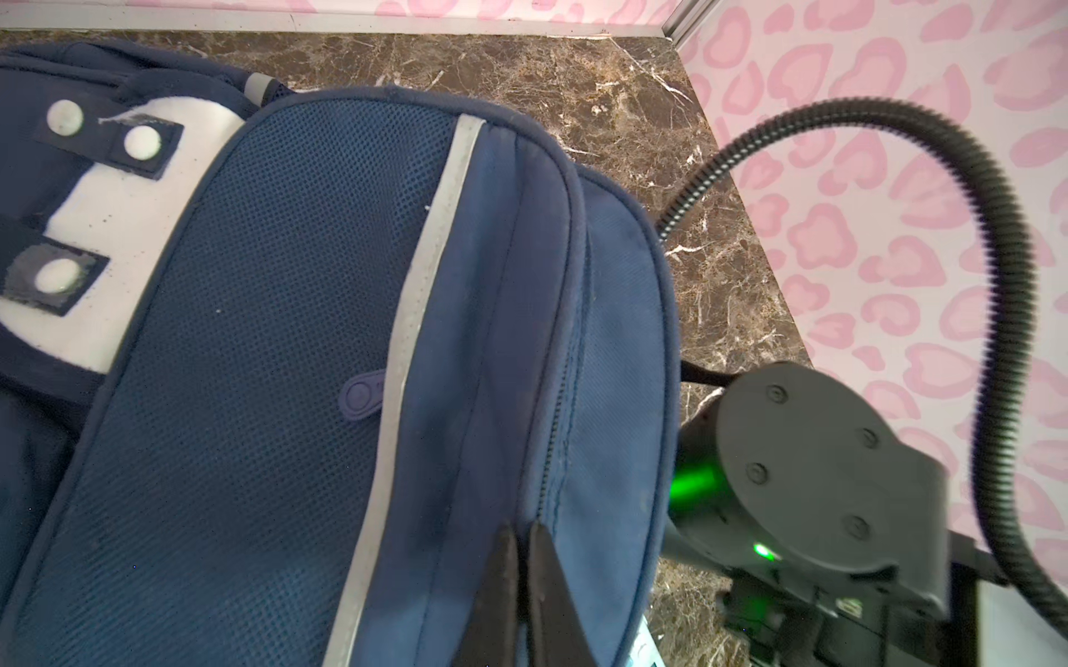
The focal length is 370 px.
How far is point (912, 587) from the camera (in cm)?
9.7
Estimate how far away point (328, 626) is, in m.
0.10
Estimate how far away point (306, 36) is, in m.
0.34
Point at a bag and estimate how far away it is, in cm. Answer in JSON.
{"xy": [395, 369], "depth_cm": 11.1}
